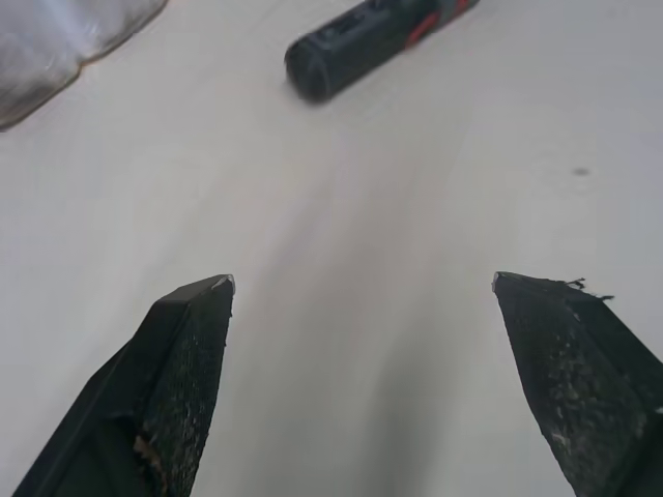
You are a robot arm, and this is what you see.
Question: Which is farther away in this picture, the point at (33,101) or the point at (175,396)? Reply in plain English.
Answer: The point at (33,101) is further away.

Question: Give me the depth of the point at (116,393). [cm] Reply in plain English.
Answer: Close to 5.9 centimeters.

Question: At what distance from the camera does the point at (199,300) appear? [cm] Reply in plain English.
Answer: Depth: 7.9 centimeters.

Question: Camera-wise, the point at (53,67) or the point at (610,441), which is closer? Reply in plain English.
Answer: Should be the point at (610,441).

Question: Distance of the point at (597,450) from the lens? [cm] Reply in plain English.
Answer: I'd say 6.3 centimeters.

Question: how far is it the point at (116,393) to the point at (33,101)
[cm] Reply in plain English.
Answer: They're about 26.7 centimeters apart.

